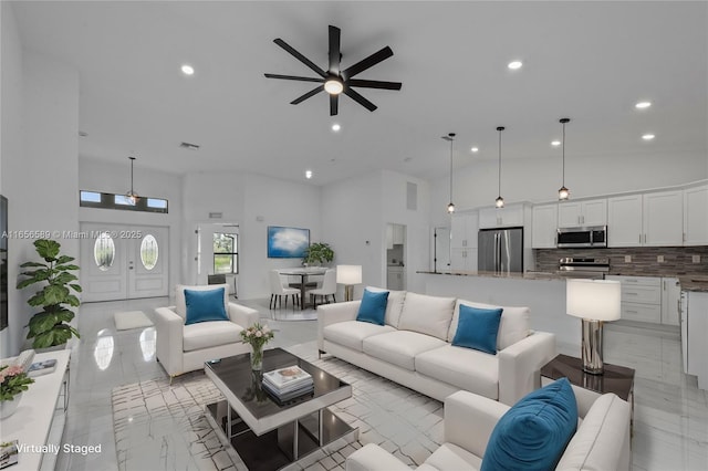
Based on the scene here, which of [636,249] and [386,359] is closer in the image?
[386,359]

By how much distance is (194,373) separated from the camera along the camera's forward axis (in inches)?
131

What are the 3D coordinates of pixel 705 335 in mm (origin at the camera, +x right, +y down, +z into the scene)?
(3240, 923, 2914)

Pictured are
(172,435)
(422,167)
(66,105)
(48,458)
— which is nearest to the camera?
(48,458)

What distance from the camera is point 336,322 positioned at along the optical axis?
3.79 metres

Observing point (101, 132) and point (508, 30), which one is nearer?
point (508, 30)

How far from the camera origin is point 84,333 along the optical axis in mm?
4820

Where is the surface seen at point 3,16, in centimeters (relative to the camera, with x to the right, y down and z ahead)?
(-297, -187, 268)

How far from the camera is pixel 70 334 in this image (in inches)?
127

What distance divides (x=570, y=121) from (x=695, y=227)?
2.61m

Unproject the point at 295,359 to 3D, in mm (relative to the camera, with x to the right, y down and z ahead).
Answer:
(-490, 1049, 2664)

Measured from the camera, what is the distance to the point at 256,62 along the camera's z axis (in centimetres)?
353

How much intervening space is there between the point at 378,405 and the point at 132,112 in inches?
208

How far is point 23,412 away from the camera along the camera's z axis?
1.59 metres

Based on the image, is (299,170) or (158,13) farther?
(299,170)

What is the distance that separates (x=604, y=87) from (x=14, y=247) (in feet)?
21.3

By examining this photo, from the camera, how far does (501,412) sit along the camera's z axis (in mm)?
1475

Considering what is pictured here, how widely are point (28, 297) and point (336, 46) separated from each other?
4.14 metres

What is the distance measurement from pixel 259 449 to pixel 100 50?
13.7ft

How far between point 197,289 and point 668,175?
25.4 ft

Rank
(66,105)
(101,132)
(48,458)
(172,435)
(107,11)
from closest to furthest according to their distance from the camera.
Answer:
(48,458) → (172,435) → (107,11) → (66,105) → (101,132)

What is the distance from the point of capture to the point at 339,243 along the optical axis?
891cm

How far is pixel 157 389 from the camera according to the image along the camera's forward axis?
293 cm
